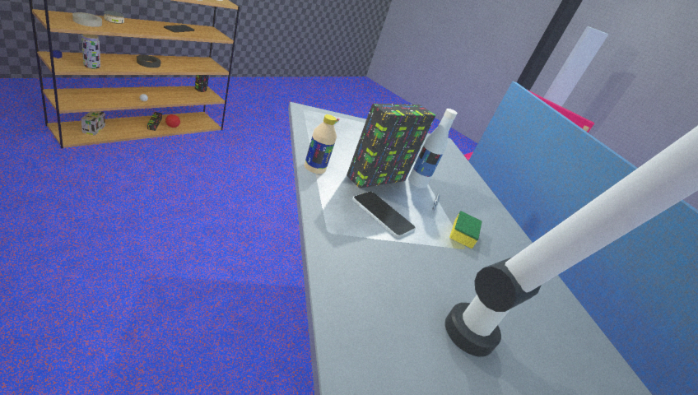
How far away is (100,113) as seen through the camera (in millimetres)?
2063

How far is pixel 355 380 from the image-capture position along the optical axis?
1.856 ft

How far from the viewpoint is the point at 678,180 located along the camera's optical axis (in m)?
0.427

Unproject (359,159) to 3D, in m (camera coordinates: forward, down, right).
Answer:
(0.995, -0.099, 0.027)

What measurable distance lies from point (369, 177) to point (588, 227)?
574mm

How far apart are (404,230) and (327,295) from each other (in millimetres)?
296

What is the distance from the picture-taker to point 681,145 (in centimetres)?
42.7

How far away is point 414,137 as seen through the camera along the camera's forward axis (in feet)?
3.326

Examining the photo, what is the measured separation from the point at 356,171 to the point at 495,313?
0.505 metres

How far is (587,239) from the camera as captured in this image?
50.9 centimetres

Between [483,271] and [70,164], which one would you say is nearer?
[483,271]

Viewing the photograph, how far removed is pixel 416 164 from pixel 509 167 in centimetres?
48.3

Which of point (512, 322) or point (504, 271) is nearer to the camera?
point (504, 271)

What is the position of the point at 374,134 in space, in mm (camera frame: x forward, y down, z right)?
(939, -154, 63)

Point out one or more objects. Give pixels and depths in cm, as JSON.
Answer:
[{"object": "bottle", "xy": [432, 151], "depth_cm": 105.6}, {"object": "box", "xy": [389, 144], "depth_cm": 97.0}, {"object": "sponge", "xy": [466, 230], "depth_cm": 93.8}, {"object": "phone", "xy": [384, 214], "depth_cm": 93.3}]

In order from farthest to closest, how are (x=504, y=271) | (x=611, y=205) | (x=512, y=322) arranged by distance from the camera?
(x=512, y=322) → (x=504, y=271) → (x=611, y=205)

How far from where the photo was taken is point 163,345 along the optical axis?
4.154ft

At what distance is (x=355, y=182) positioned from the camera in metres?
1.020
